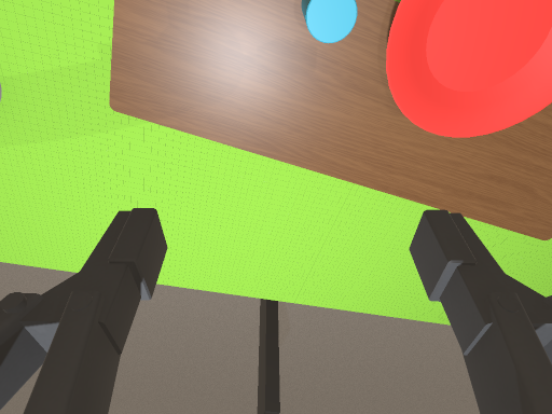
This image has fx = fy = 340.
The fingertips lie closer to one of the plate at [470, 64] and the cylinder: the cylinder.
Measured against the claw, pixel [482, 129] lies right.
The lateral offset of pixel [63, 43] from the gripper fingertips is 215 millimeters to the left.
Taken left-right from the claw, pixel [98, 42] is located 179 millimeters to the left.
